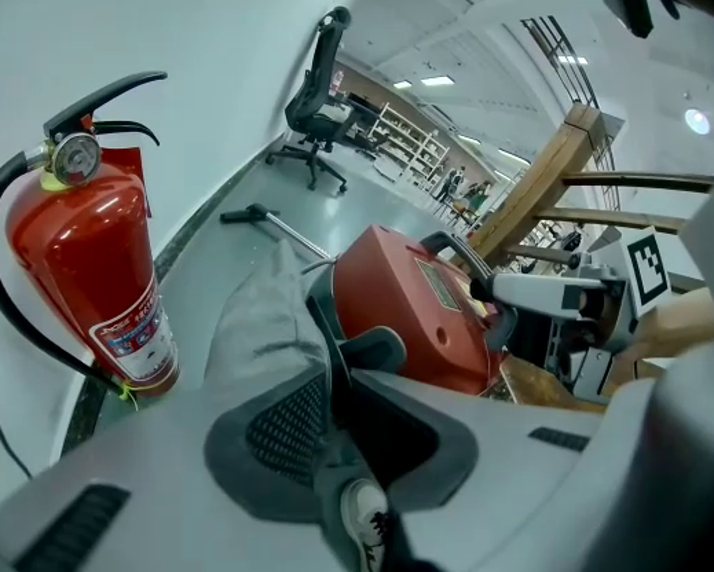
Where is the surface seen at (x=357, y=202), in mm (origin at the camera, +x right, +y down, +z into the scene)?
(8, -679, 1603)

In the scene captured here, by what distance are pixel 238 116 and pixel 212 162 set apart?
21.0cm

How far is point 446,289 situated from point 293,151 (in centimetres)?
157.8

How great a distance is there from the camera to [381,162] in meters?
4.547

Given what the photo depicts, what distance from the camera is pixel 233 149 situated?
609 mm

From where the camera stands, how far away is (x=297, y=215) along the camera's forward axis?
0.978 metres

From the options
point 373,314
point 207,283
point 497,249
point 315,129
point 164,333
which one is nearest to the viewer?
point 373,314

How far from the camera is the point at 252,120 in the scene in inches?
26.01

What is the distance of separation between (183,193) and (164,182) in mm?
112

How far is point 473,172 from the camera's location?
4.710m

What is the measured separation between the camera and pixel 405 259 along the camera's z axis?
0.591 feet

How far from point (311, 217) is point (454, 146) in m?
5.676

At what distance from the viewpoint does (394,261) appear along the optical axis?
0.162 m

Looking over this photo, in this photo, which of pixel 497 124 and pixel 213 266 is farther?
pixel 497 124

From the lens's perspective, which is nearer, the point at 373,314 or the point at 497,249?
the point at 373,314

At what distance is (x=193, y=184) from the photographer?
0.422 m

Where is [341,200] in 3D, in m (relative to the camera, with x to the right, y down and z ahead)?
(-0.107, -0.646, 1.466)
